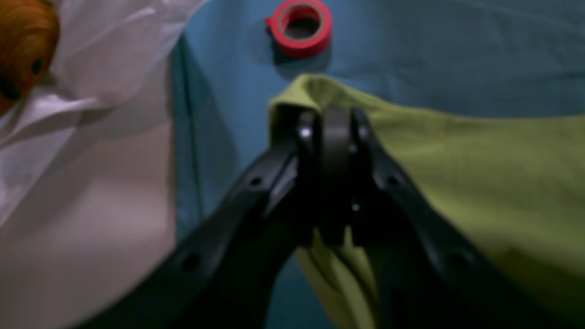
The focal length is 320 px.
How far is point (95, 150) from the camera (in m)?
0.244
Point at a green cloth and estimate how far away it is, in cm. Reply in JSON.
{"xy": [569, 192], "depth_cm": 19.4}
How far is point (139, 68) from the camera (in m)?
0.212
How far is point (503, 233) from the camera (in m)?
0.188
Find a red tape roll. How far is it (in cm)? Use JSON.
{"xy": [301, 9], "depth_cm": 25.8}
